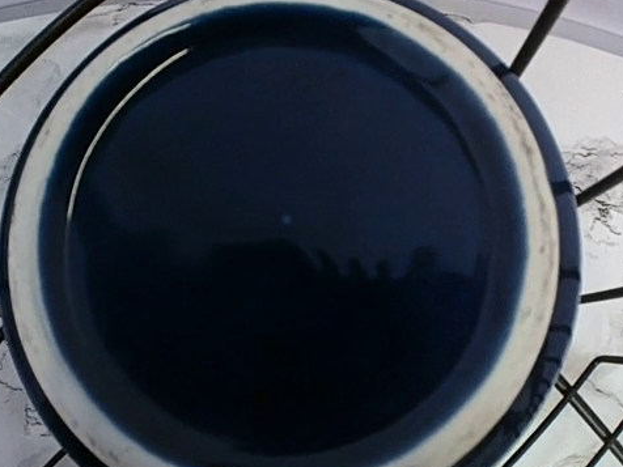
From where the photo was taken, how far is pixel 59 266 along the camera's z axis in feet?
0.243

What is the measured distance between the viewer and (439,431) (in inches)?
2.49

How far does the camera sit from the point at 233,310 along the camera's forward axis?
0.077m

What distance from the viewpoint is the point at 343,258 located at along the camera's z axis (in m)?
0.077

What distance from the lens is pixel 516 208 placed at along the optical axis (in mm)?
70

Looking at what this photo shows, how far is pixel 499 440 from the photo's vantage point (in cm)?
6.3

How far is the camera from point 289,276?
0.255 feet

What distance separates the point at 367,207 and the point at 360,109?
0.018 metres

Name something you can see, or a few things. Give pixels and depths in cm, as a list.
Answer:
- dark blue mug (283, 233): 7.9 cm

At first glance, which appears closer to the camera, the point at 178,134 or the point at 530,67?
the point at 178,134

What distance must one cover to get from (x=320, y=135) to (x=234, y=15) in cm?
2.9

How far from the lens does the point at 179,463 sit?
0.206 ft

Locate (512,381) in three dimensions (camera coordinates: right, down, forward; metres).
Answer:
(0.033, 0.024, 0.064)

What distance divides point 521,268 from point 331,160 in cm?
3.9

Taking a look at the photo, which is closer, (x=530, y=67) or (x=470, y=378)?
(x=470, y=378)

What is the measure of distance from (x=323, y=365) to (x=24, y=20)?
0.258 meters

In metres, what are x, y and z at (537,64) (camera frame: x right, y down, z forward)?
(0.101, -0.077, 0.172)
